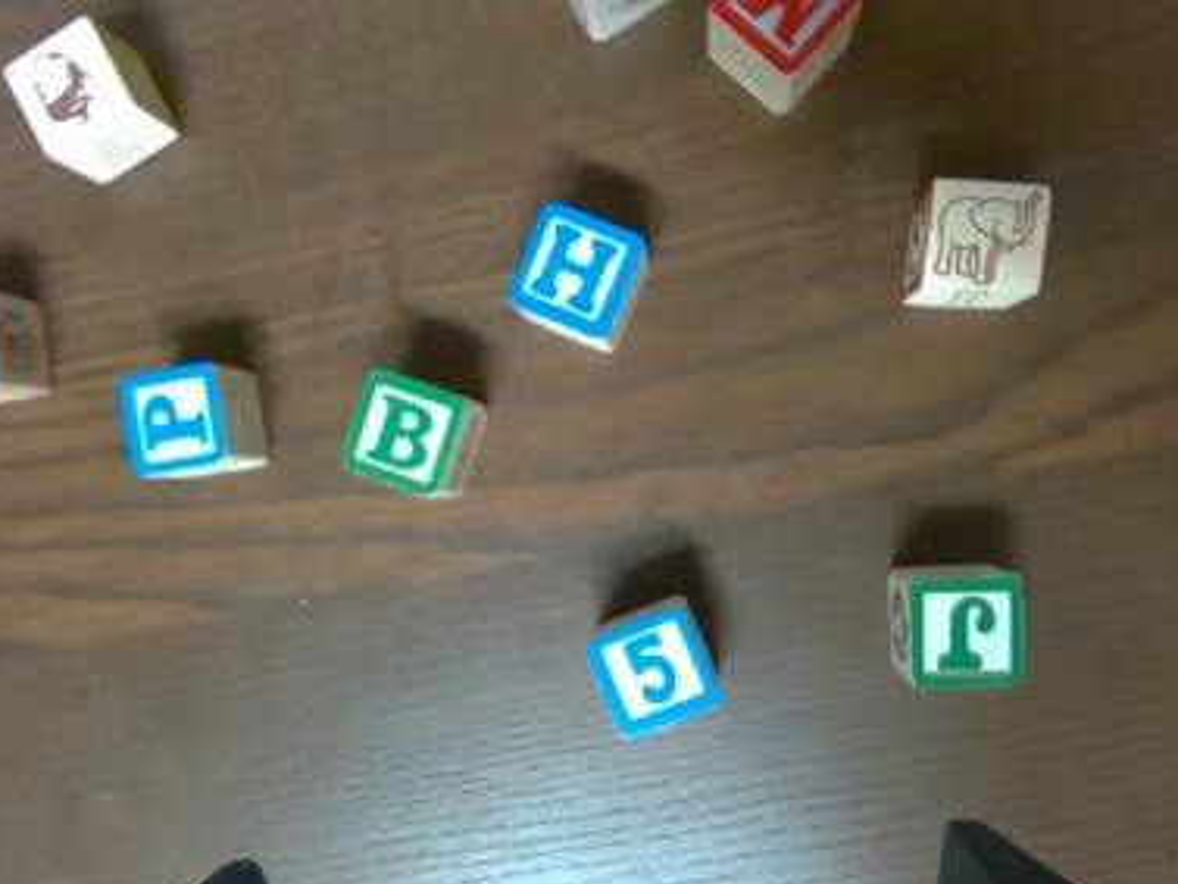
To avoid crossing, the arm entering from the image's left edge should take which object, the blue-edged block at (576,285) or the green block at (957,607)?
Answer:
the blue-edged block
From the camera's view, which of right or left makes the statement 'the green block at (957,607) lies to the ___ of the blue-edged block at (576,285)' untrue?
Answer:
left
